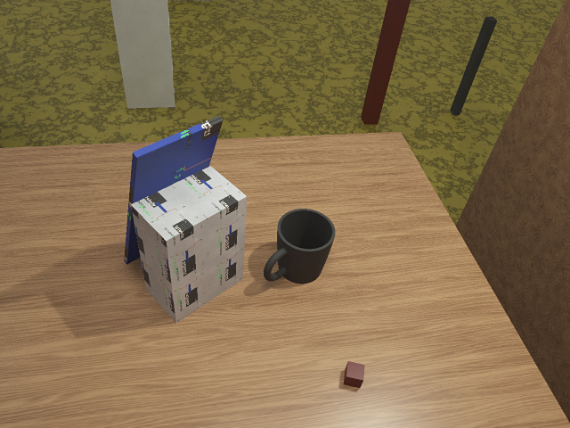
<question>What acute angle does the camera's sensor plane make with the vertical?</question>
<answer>45 degrees.</answer>
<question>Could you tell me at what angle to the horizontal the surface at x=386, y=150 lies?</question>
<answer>0 degrees.</answer>
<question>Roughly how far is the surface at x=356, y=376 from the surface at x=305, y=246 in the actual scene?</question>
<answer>20.8cm.</answer>
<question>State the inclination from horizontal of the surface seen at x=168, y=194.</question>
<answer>0 degrees.</answer>
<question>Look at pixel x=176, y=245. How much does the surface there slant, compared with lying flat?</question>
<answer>90 degrees.</answer>
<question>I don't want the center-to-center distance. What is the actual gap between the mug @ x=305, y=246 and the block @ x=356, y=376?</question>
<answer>12.8cm.</answer>
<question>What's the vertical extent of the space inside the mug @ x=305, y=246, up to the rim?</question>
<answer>7.3cm.</answer>
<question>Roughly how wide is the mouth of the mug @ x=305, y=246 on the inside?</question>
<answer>6.8cm.</answer>
